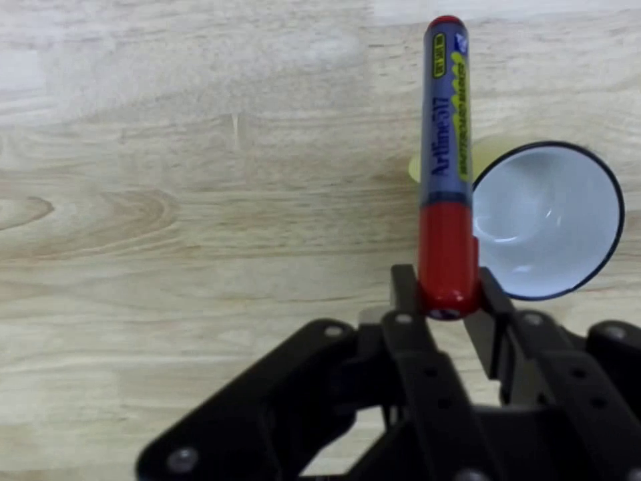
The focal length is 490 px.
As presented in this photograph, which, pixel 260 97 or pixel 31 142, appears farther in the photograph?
pixel 31 142

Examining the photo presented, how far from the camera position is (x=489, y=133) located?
347mm

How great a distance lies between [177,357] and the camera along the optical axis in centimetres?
42.8

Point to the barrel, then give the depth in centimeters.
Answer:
(446, 137), 16.8 centimeters

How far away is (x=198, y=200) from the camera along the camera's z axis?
38.1 centimetres

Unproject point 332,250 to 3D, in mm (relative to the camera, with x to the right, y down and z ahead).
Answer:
(10, 8, 386)

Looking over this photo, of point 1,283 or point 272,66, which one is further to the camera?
point 1,283

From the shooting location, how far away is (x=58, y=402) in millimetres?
452

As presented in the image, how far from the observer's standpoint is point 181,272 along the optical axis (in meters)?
0.402

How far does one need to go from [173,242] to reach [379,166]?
0.172 m

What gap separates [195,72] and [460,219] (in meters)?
0.261

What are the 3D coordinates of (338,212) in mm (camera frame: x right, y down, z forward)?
(14, -22, 375)

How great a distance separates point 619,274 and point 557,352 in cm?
32.8

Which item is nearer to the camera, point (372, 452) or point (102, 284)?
point (372, 452)

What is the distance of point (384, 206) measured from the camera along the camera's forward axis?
1.217 feet

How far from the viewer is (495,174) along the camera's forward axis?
13.68 inches

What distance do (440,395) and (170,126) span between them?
0.324 m

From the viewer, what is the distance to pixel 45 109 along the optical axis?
368 millimetres
